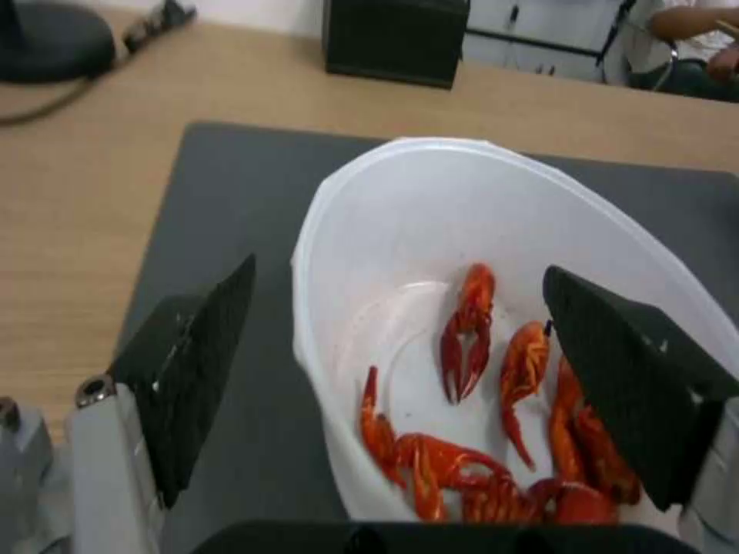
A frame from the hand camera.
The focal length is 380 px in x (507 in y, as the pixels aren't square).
Depth to the shells @ x=469, y=331, please.
Options: 0.572 meters | 0.278 meters | 2.426 meters | 1.178 meters
Answer:
0.278 meters
For this image, determine the depth of the point at x=236, y=140.
Options: 0.412 meters | 0.273 meters
Answer:
0.412 meters
Which is closer to the camera if you compare the point at x=452, y=458 and the point at x=339, y=155?
Options: the point at x=452, y=458 | the point at x=339, y=155
Answer:
the point at x=452, y=458
does the camera sit more than 0.1 meters from the point at x=429, y=217
Options: Yes | No
Answer:
Yes
